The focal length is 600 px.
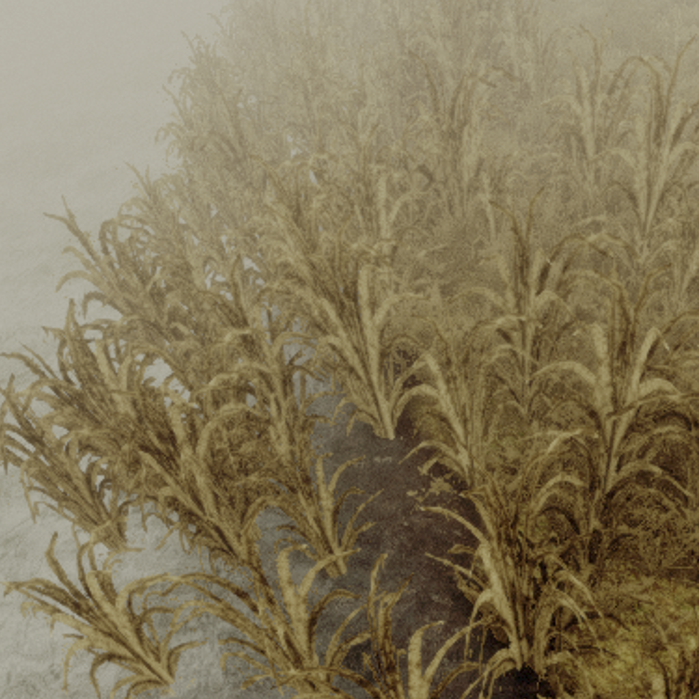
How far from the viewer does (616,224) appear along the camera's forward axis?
17.9ft

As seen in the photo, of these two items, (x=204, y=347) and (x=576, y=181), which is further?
(x=576, y=181)

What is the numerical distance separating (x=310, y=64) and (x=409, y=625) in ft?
24.7

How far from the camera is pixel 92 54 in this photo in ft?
83.1

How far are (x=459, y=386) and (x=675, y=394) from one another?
50.1 inches

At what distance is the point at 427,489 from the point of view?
449 cm

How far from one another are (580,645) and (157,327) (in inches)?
173

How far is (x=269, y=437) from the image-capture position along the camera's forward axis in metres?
4.04

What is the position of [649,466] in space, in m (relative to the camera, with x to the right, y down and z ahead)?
(1.58, 0.65, 3.36)

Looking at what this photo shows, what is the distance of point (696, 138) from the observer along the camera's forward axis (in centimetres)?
495

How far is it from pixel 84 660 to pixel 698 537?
13.1ft

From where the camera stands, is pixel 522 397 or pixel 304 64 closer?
pixel 522 397

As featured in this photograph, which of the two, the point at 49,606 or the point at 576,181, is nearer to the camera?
the point at 49,606

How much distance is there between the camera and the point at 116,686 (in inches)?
121

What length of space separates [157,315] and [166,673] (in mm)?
3172

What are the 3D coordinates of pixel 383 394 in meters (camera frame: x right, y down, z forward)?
(0.23, 0.37, 4.61)

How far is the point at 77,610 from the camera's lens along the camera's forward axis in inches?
116

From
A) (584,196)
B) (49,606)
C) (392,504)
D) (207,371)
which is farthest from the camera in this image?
(584,196)

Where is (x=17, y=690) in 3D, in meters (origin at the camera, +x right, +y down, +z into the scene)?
(-2.43, 2.50, 3.83)

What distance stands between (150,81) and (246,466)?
17684mm

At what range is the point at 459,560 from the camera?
3.97m

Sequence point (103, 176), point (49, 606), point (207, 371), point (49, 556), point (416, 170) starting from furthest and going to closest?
point (103, 176), point (416, 170), point (207, 371), point (49, 606), point (49, 556)

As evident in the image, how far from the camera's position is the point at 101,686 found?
3.74 m
